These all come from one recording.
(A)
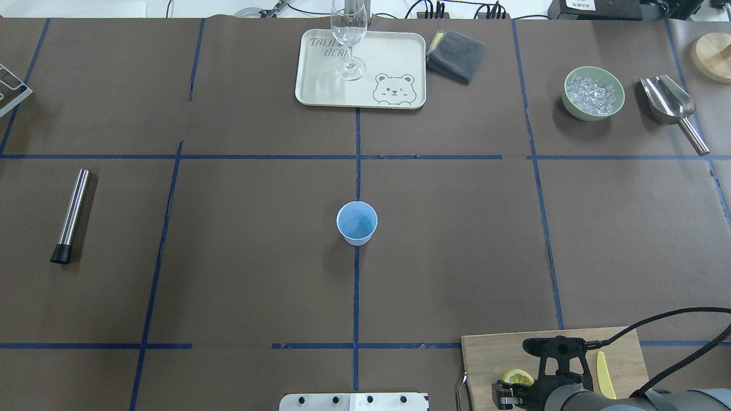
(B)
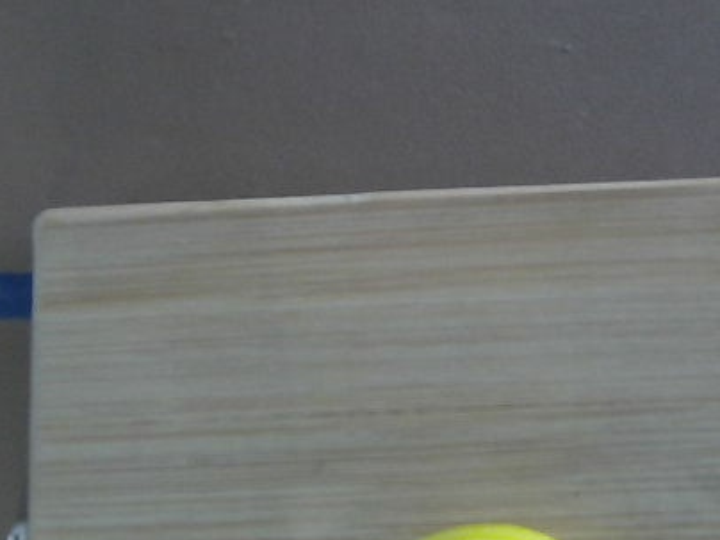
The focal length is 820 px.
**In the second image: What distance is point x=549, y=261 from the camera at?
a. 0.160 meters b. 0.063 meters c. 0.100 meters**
a.

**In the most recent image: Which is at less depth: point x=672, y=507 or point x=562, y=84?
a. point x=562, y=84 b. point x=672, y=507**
b.

